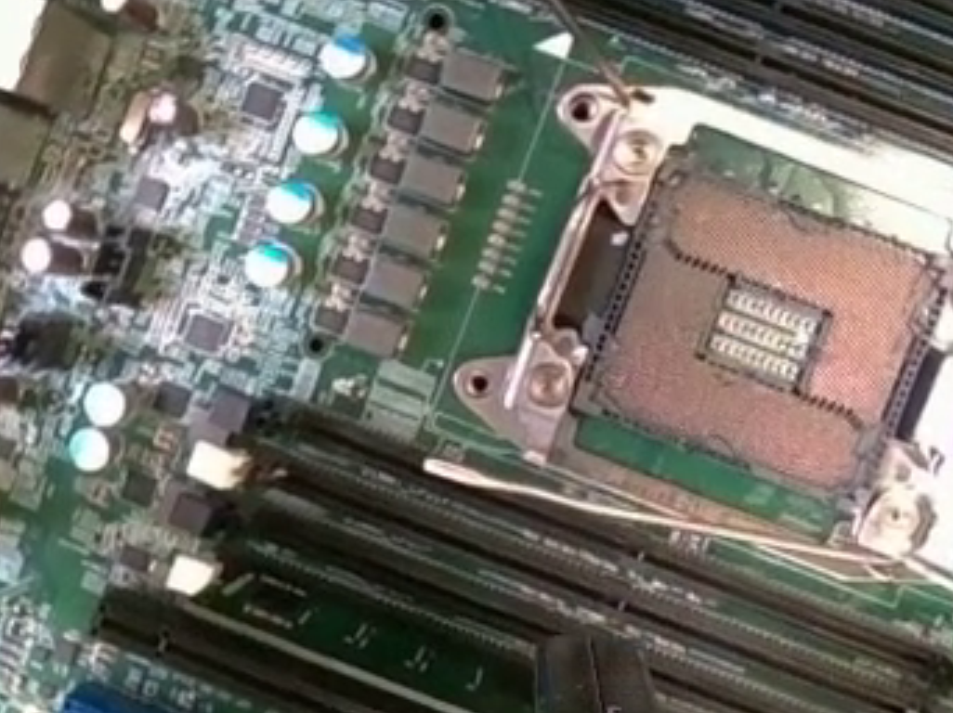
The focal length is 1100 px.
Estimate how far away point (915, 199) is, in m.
0.21
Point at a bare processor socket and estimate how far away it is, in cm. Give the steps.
Location: (762, 318)
Opposite edges: (623, 281), (906, 385)
Apparent size = sqrt((906 - 623)^2 + (385 - 281)^2) = 302 px
Physical size: about 5.7 cm
Distance from the camera = focal length * physical size / apparent size = 1100 * 5.7 / 302 = 20.8 cm
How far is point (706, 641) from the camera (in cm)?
20.9
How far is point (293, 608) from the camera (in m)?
0.21
